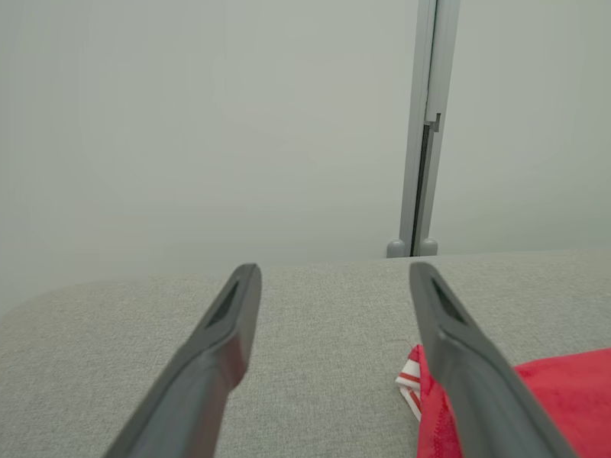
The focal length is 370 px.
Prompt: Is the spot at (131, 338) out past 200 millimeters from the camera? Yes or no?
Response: yes

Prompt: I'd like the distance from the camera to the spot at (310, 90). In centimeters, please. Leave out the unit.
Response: 69.6

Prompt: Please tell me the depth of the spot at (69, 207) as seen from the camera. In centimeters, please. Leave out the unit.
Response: 78.1

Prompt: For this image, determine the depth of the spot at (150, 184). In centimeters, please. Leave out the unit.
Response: 76.4

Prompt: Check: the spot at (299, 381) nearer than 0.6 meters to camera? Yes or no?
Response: yes

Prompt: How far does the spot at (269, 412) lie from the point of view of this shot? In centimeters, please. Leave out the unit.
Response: 26.0

